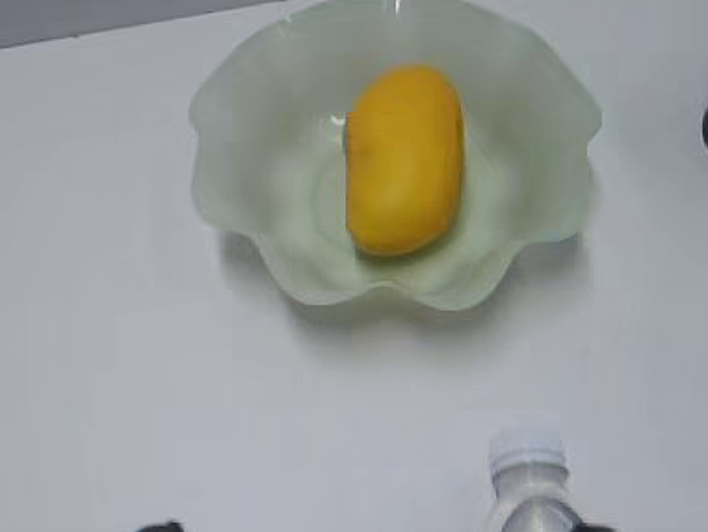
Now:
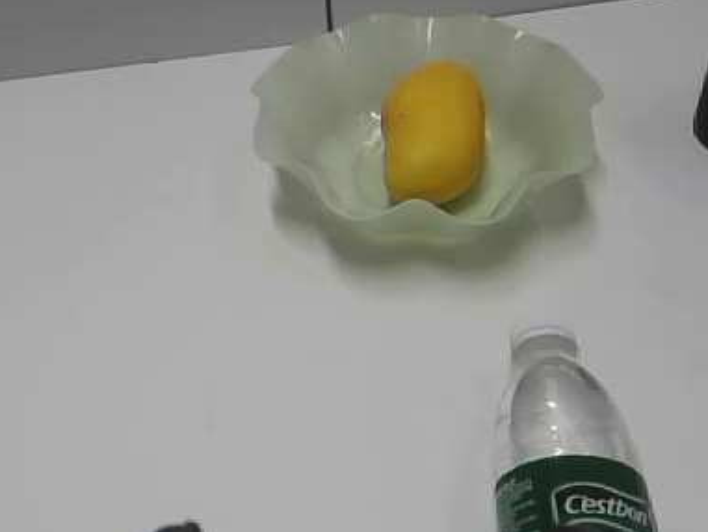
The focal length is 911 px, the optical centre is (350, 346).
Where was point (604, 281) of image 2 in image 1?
[598, 350]
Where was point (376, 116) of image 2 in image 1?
[338, 122]
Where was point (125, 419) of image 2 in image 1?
out of view
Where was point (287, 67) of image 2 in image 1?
[231, 83]
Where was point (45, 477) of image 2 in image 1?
out of view
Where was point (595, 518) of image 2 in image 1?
out of view
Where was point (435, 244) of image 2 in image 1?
[407, 300]
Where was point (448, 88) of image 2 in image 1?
[420, 113]
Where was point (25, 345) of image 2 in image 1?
out of view
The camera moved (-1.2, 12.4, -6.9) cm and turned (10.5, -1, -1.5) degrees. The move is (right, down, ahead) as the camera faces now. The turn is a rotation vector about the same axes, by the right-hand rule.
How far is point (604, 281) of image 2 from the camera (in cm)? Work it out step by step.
In image 1: (598, 350)
Lens distortion: small
Without the rotation = (598, 350) rotated by (-10.5, 1, 1.5) degrees = (618, 526)
Parallax in y = 526 - 281 = 245 px
Pixels from centre = 526 - 346 = 180 px
Depth = (focal length * move down - pixels from centre * move ahead) / parallax = (911 * 12.4 - 180 * (-6.9)) / 245 = (11296.4 - (-1242)) / 245 = 12538.4 / 245 = 51.2 cm
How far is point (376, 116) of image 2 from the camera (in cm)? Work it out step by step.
In image 1: (338, 122)
Lens distortion: small
Without the rotation = (338, 122) rotated by (-10.5, 1, 1.5) degrees = (358, 293)
Parallax in y = 293 - 116 = 177 px
Pixels from centre = 293 - 346 = -53 px
Depth = (focal length * move down - pixels from centre * move ahead) / parallax = (911 * 12.4 - (-53) * (-6.9)) / 177 = (11296.4 - 365.7) / 177 = 10930.7 / 177 = 61.8 cm
